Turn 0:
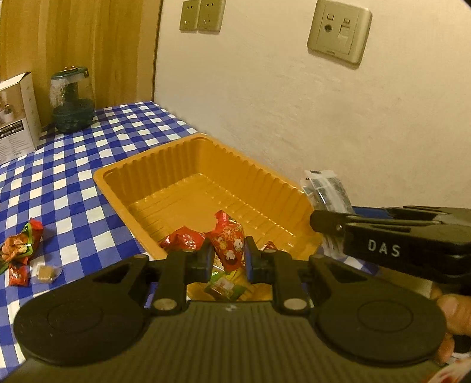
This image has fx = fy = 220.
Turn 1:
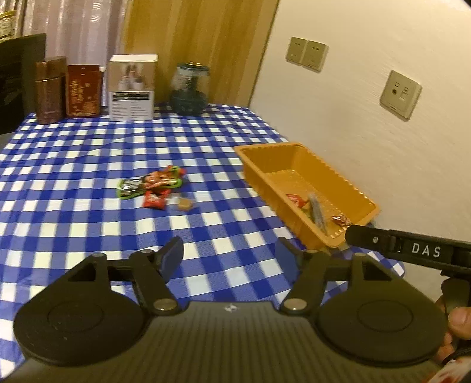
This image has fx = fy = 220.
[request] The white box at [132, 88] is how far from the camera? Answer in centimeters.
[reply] 51.2 centimeters
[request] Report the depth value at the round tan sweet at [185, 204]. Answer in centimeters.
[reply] 36.1 centimeters
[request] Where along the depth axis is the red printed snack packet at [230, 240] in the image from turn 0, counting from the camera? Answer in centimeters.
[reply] 13.9 centimeters
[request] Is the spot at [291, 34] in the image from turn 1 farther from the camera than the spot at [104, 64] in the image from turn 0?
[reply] Yes
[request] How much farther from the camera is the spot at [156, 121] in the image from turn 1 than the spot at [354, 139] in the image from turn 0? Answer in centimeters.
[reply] 32.9 centimeters
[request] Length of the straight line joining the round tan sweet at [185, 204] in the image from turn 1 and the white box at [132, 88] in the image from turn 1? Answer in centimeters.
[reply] 39.1 centimeters
